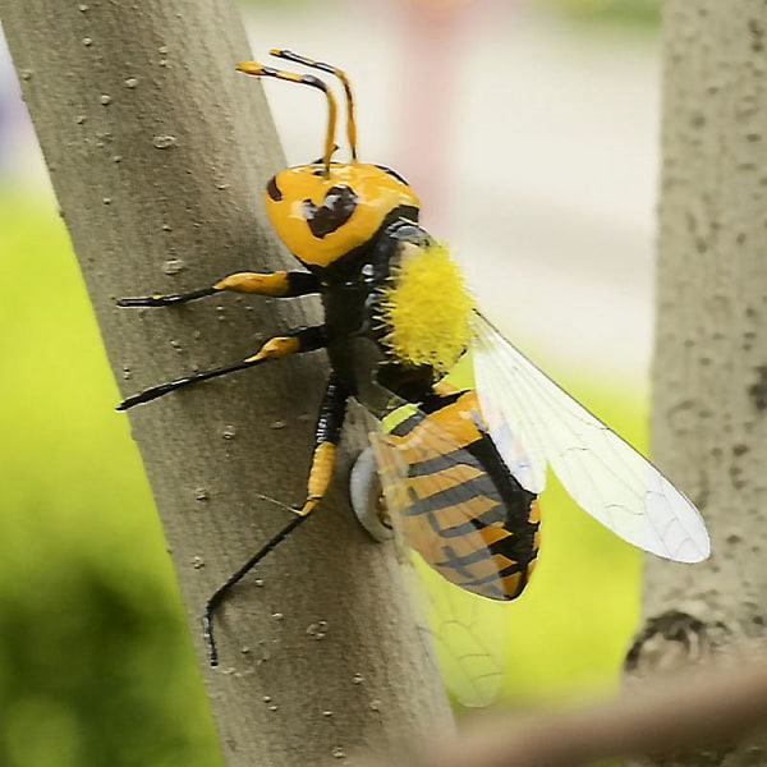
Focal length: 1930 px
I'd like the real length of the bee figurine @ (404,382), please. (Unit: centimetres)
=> 11.5 centimetres
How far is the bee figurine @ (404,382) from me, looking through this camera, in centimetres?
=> 33.4 centimetres
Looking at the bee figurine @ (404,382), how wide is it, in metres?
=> 0.070 metres
